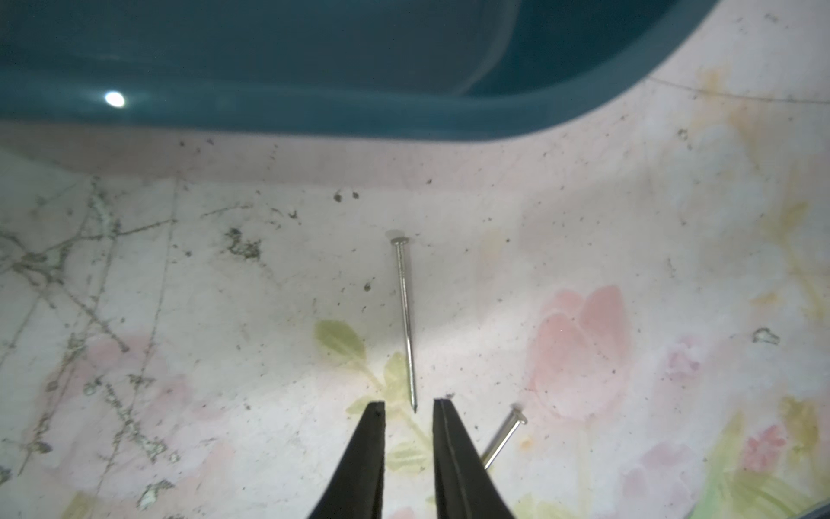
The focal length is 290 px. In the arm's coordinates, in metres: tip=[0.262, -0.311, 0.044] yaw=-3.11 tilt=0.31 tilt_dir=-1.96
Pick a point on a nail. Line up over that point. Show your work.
Nail: at (405, 324)
Going straight down, the gripper lands at: (402, 365)
Gap right in the picture ~ 0.003 m
Gap up in the picture ~ 0.018 m
Picture right, in the arm's axes = (cos(yaw), sin(yaw)) = (cos(-3.11), sin(-3.11)) = (-1.000, -0.032)
Picture up, in the arm's axes = (-sin(yaw), cos(yaw)) = (0.032, -1.000)
Move = gap right * picture right + gap up * picture up = 0.003 * (-1.000, -0.032) + 0.018 * (0.032, -1.000) = (-0.002, -0.018) m
New position = tip + move = (0.262, -0.311) + (-0.002, -0.018) = (0.260, -0.329) m
Distance to move = sqrt((-0.002)**2 + (-0.018)**2) = 0.018 m
Lined up to begin with (within 0.02 m)? 0.018 < 0.02, so yes
